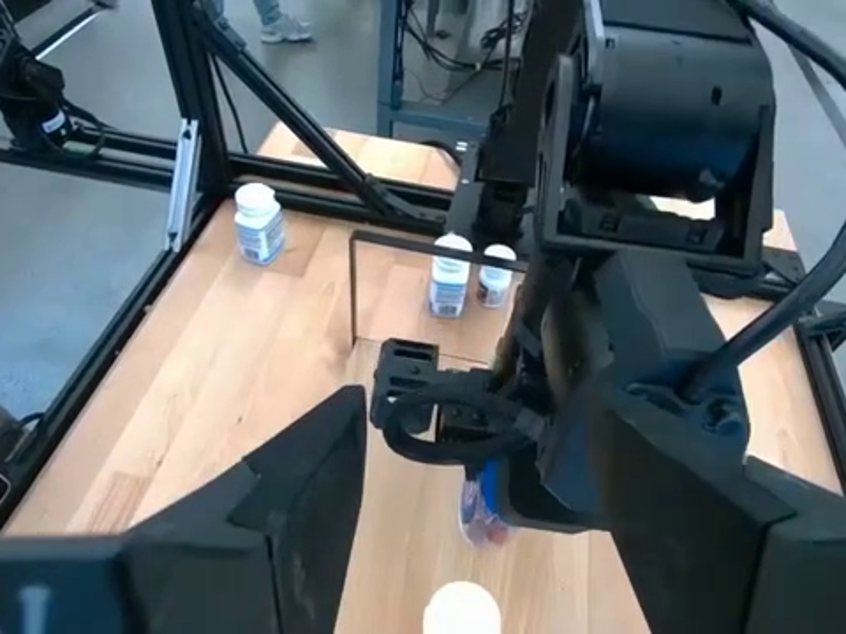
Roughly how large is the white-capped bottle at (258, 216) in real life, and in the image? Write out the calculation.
Real size ≈ 9.4 cm
Endpoints: (254, 183), (264, 265)
Apparent size = sqrt((264 - 254)^2 + (265 - 183)^2) = 83 px
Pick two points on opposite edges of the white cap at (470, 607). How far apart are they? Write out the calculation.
Real size ≈ 4.3 cm
Endpoints: (427, 607), (497, 607)
Apparent size = 497 - 427 = 70 px
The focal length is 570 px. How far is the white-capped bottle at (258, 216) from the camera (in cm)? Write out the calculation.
Depth = focal length * real size / apparent size = 570 * 9.4 / 83 = 64.6 cm
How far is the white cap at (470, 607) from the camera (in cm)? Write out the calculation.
Depth = focal length * real size / apparent size = 570 * 4.3 / 70 = 35.0 cm
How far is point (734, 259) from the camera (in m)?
0.196
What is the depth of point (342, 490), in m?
0.083
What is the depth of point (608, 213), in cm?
19.9
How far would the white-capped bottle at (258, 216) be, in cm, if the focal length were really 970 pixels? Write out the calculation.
Depth = focal length * real size / apparent size = 970 * 9.4 / 83 = 109.9 cm
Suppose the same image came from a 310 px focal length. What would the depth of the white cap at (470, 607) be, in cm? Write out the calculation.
Depth = focal length * real size / apparent size = 310 * 4.3 / 70 = 19.0 cm
